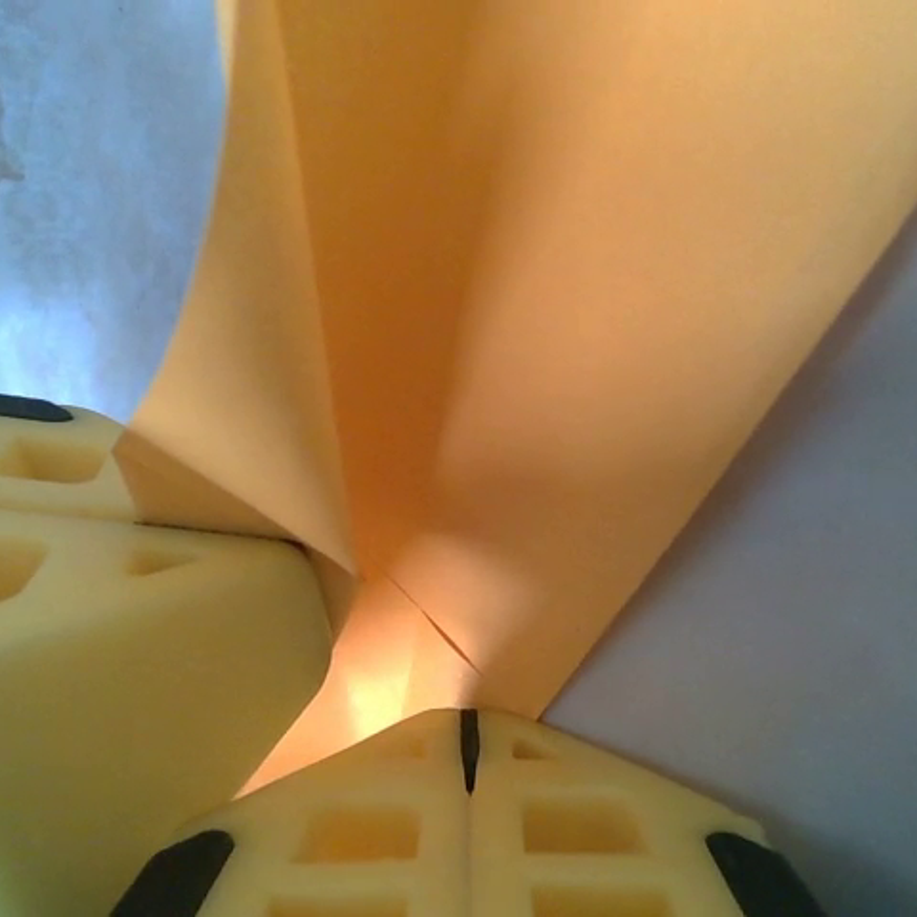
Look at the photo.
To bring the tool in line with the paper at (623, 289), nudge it right.
